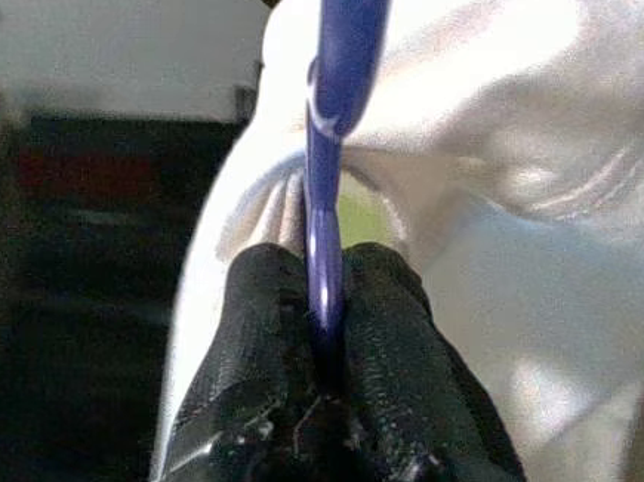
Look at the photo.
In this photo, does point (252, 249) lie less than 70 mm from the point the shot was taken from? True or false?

False.

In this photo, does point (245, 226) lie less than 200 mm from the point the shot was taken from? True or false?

True.

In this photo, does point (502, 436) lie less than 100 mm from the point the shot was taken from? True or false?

True.

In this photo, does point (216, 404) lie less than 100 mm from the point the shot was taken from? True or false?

True.

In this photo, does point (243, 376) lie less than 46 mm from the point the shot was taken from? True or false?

False.

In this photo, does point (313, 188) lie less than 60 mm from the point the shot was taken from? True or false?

False.

